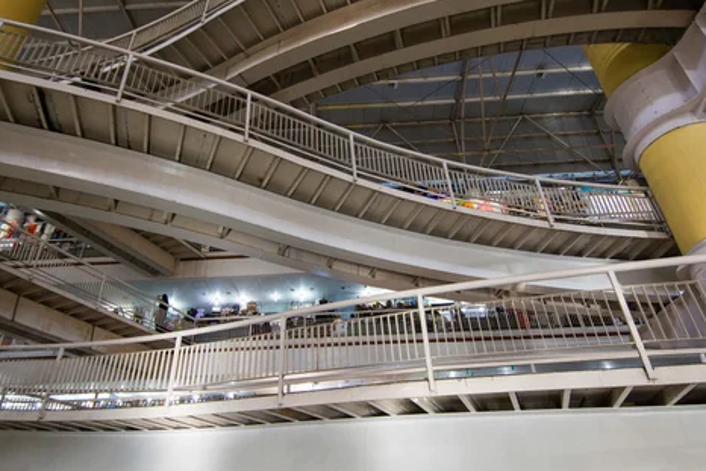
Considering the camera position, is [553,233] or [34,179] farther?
[553,233]

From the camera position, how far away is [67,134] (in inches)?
301

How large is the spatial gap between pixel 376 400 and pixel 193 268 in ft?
51.0

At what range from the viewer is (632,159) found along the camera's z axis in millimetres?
11030

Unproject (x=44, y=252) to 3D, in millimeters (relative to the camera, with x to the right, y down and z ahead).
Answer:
(-13380, 737, 18518)

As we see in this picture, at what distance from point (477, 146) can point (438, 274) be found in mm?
15097

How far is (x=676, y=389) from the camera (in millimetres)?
4807

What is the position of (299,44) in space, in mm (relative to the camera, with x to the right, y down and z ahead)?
(-1326, -4632, 10813)

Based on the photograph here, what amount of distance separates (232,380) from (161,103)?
204 inches

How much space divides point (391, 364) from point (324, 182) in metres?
4.19

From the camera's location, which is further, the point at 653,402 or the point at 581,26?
the point at 581,26

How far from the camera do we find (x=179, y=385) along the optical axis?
6945 mm

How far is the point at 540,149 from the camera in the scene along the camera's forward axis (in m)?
22.8

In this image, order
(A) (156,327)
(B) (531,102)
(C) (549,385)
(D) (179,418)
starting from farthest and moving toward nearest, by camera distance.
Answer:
(B) (531,102) > (A) (156,327) > (D) (179,418) > (C) (549,385)

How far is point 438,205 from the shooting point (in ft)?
30.4

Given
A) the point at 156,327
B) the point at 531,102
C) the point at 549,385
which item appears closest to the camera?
the point at 549,385

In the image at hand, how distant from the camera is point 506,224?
32.5 ft

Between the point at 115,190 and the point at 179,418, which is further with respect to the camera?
the point at 115,190

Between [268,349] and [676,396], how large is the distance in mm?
4982

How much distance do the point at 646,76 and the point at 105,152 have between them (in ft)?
38.8

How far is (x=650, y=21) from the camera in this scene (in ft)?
34.8

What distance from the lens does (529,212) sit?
1000cm

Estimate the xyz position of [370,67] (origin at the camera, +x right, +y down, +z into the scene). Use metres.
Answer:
(0.45, -4.46, 11.87)
